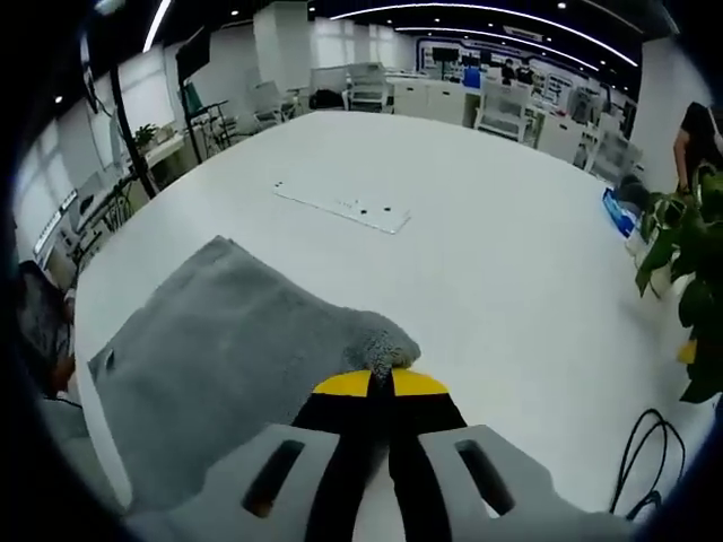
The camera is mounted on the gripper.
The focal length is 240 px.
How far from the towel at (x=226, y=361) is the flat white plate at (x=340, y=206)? roughly 10.5 inches
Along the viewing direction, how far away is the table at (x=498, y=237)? About 11.7 inches from the camera.
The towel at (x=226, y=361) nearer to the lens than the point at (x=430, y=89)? Yes.
